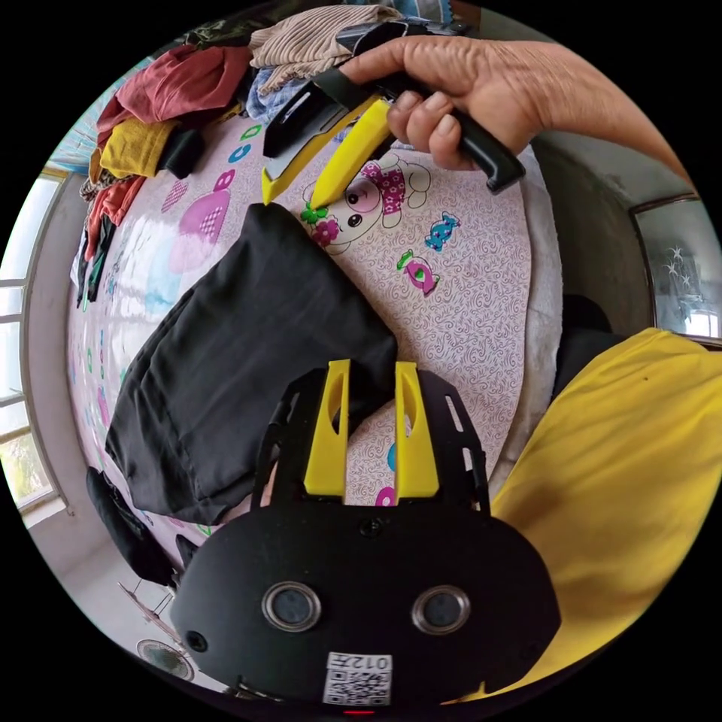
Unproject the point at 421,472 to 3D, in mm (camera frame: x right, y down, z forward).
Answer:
(20, 37, 67)

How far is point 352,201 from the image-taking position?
0.198 metres

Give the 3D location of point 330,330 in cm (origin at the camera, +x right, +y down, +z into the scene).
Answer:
(-3.1, -3.5, 19.7)

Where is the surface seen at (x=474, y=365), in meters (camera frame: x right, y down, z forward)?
(0.107, -0.003, 0.188)

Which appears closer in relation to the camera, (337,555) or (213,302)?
(337,555)

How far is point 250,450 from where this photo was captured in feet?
0.727

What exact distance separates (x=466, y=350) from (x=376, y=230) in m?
0.155

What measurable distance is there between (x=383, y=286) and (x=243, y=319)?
0.160m

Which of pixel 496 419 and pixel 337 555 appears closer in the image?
pixel 337 555

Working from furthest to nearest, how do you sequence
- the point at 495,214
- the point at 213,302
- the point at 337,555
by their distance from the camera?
the point at 213,302 > the point at 495,214 > the point at 337,555

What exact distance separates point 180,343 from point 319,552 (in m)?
0.321

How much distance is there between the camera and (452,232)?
7.28 inches

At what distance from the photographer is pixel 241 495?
0.763 feet

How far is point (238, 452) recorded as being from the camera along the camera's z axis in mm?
226

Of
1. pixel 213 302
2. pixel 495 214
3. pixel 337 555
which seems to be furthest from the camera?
pixel 213 302

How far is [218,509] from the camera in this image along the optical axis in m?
0.243

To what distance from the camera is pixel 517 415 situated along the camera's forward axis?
0.190 metres

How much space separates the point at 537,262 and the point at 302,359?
0.284 m

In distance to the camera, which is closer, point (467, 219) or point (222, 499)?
point (467, 219)

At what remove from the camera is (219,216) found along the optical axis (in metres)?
0.225

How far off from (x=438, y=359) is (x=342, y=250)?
0.150 metres

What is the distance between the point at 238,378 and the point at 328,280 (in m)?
0.154

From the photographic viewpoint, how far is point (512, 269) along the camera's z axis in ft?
0.584
